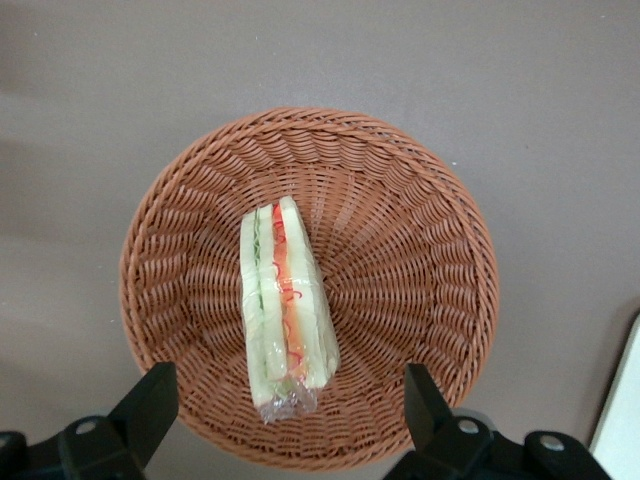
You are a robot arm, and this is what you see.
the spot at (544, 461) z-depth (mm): 89
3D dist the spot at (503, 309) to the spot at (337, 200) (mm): 181
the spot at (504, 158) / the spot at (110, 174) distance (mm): 341
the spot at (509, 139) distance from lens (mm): 324
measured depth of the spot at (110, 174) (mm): 339
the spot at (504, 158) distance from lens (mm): 326
